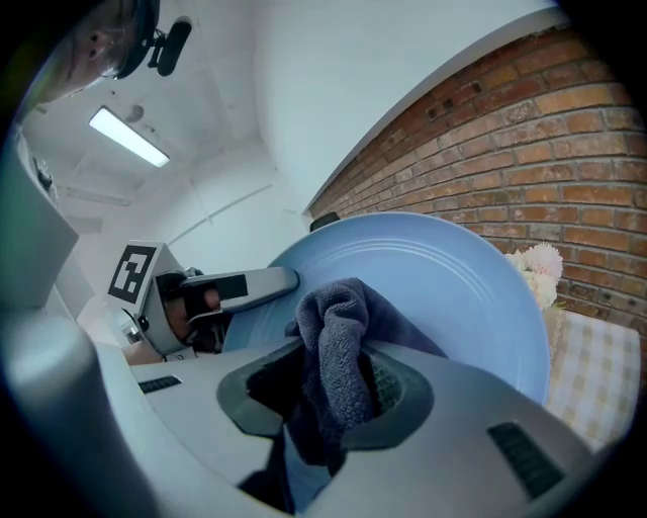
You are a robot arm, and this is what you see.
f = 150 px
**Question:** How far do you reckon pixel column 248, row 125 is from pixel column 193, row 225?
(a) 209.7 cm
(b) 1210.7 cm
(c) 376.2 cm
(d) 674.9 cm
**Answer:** (a) 209.7 cm

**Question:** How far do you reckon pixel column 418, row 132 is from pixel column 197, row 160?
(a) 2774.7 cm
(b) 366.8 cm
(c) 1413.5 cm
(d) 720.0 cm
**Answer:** (b) 366.8 cm

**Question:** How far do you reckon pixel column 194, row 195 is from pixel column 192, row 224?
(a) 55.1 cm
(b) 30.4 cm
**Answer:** (a) 55.1 cm

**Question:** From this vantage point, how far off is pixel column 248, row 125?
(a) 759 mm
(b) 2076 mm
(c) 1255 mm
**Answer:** (b) 2076 mm

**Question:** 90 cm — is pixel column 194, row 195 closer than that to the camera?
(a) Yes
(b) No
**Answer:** (b) No

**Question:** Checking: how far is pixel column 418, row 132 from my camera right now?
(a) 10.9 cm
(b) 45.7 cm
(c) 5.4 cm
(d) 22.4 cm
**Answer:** (b) 45.7 cm

